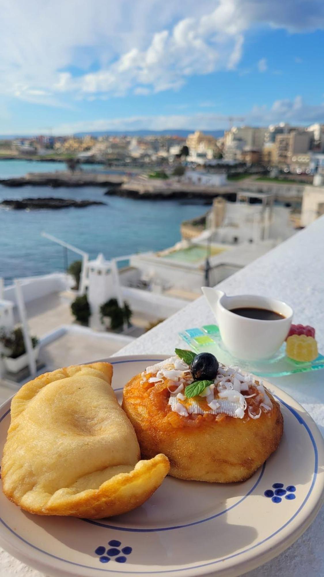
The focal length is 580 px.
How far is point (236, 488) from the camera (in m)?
0.339
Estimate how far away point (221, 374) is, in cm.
37.9
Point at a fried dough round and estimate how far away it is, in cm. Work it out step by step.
Position in the image: (200, 436)
Opposite edges: (128, 417), (270, 454)
Size in the image = sqrt((270 - 128)^2 + (454 - 417)^2) = 147 px
Actual size: about 9.1 cm
Depth = focal length * actual size / size in the image = 580 * 9.1 / 147 = 35.9 cm
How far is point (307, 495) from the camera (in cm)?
31.9
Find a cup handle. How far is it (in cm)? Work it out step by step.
Position in the image: (212, 297)
Opposite edges: (209, 286), (217, 322)
Size in the image = sqrt((217 - 209)^2 + (322 - 286)^2) = 37 px
Actual size: about 3.2 cm
Depth = focal length * actual size / size in the image = 580 * 3.2 / 37 = 50.2 cm
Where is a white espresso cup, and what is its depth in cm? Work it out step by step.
Position in the image: (249, 328)
Opposite edges: (202, 289), (282, 342)
Size in the image = sqrt((282 - 202)^2 + (342 - 289)^2) = 96 px
Actual size: about 7.9 cm
Depth = focal length * actual size / size in the image = 580 * 7.9 / 96 = 47.7 cm
